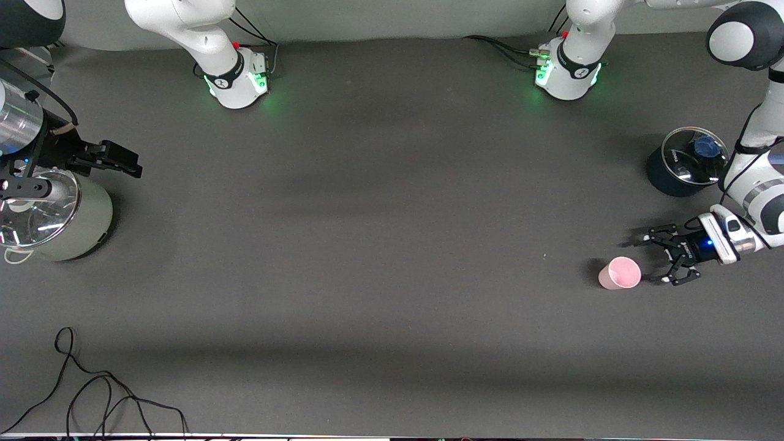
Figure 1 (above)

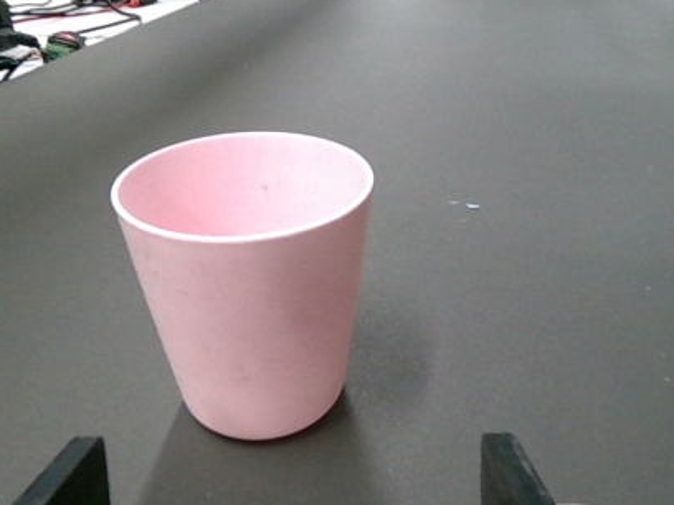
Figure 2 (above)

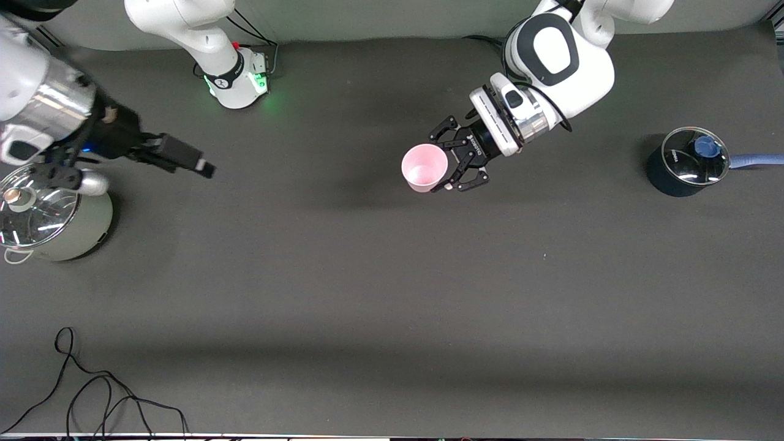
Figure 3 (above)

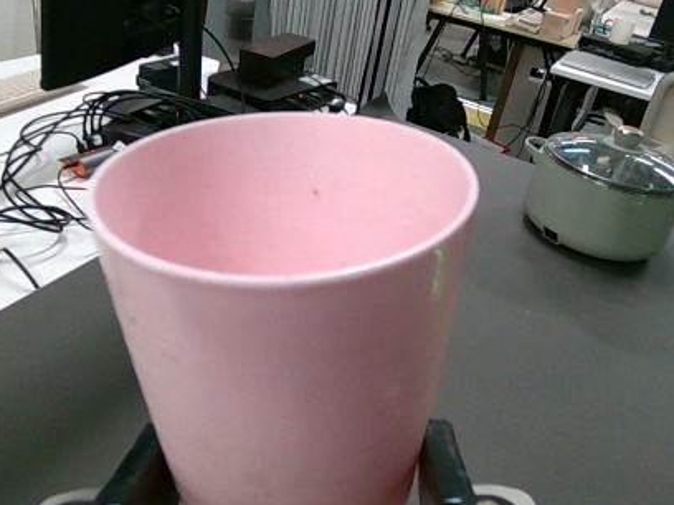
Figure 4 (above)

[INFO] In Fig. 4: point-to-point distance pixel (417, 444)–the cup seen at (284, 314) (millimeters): 58
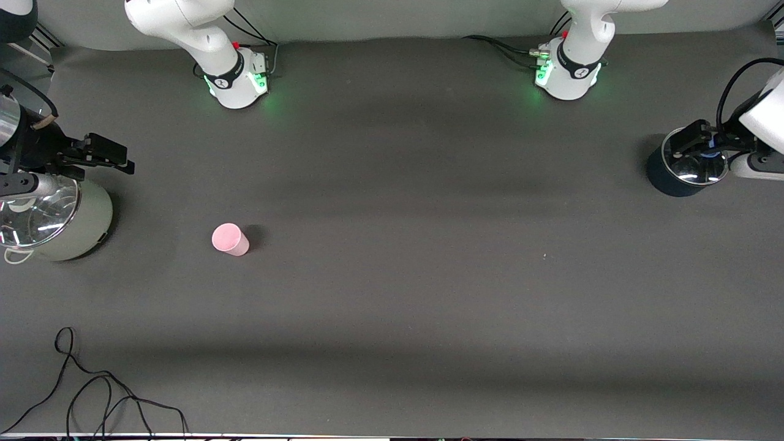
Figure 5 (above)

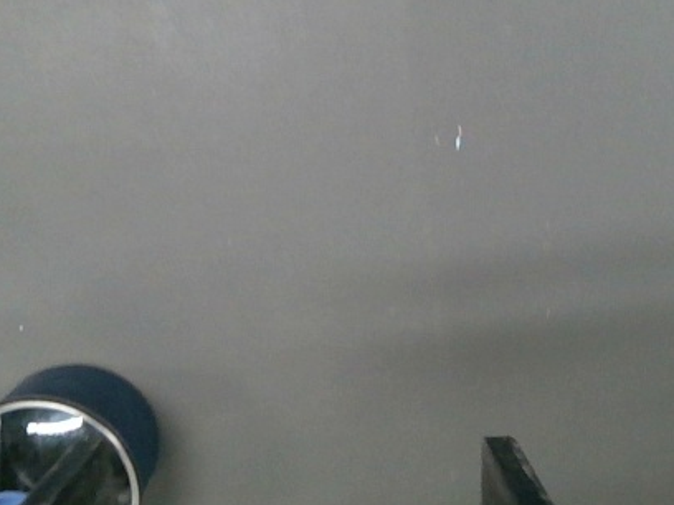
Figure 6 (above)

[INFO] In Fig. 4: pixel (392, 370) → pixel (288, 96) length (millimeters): 1266
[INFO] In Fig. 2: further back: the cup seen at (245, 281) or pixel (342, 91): pixel (342, 91)
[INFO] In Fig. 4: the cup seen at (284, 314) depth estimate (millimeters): 90
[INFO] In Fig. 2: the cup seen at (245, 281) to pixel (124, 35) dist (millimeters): 687
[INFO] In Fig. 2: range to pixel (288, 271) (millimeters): 166
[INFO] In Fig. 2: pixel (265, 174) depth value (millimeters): 223
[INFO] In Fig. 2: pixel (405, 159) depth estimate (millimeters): 411
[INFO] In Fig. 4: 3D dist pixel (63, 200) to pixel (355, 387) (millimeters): 926
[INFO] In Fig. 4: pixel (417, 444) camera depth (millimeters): 133
